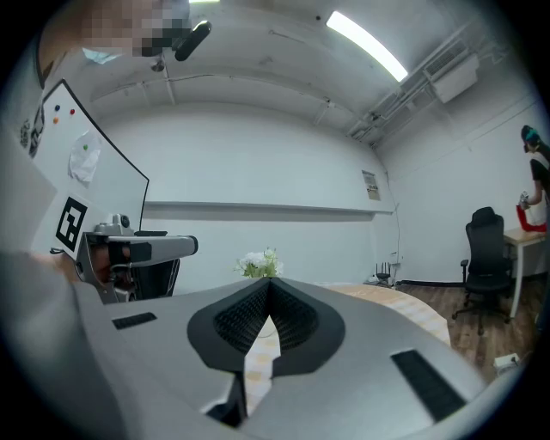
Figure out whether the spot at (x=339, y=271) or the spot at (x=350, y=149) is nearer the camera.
the spot at (x=339, y=271)
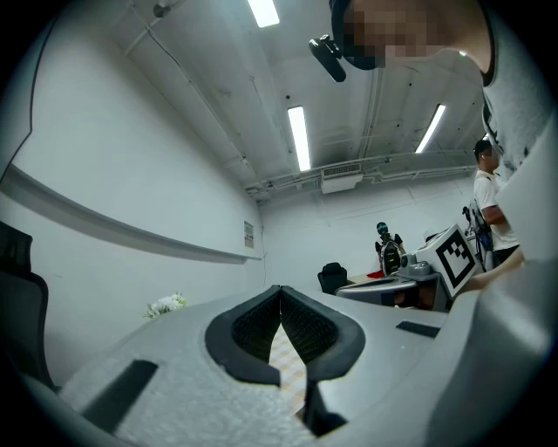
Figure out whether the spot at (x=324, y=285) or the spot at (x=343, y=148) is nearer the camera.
the spot at (x=324, y=285)
